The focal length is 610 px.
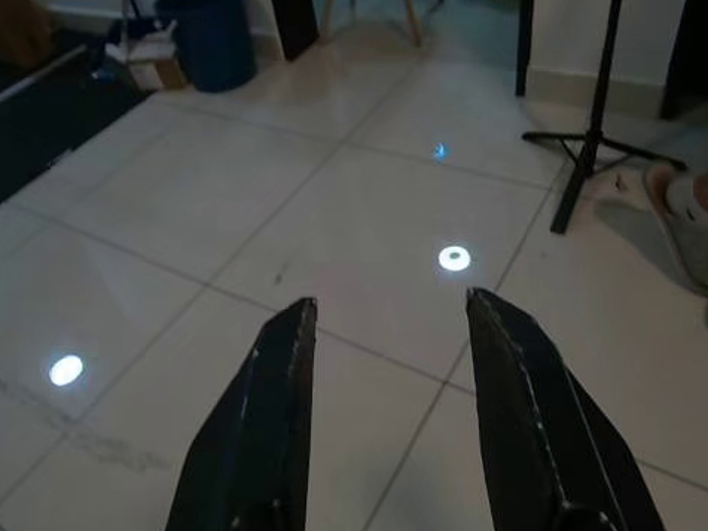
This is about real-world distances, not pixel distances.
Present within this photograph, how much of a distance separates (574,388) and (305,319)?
0.142ft

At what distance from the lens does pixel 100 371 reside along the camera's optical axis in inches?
45.01

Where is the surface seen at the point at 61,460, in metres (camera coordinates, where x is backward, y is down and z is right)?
(-1.030, 0.330, -0.496)

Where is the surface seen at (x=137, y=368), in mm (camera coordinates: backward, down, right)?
(-1136, 192, -406)

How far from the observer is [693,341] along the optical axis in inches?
40.70

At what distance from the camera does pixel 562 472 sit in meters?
0.070

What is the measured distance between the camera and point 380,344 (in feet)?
3.600

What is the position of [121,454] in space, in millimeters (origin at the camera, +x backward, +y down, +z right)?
(-1019, 316, -390)

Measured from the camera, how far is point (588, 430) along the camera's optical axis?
0.076 meters

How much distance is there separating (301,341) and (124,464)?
103.6cm

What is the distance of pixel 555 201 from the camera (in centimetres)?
129.2

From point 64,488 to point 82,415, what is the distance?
0.433ft

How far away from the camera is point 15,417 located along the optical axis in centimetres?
110.2

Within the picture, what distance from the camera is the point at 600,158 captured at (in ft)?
4.449

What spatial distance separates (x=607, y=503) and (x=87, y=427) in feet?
3.753

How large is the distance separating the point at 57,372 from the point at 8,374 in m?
0.106

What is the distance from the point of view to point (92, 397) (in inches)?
43.49
